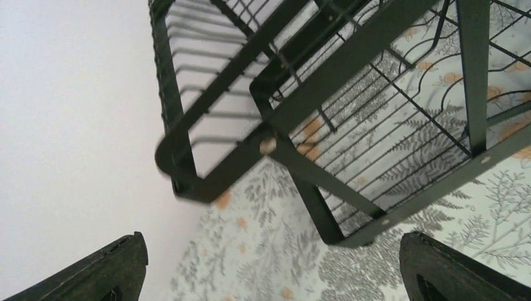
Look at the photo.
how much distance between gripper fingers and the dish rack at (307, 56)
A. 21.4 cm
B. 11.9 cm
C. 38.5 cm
C
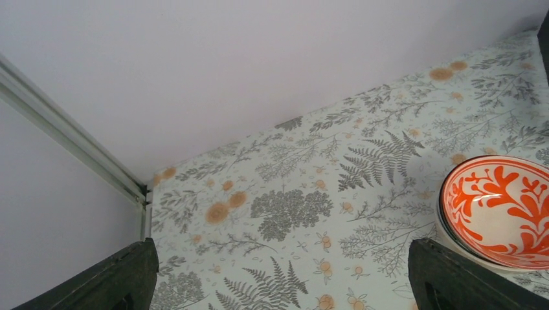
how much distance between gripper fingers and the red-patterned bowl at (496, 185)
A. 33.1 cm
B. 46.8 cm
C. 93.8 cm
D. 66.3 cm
A
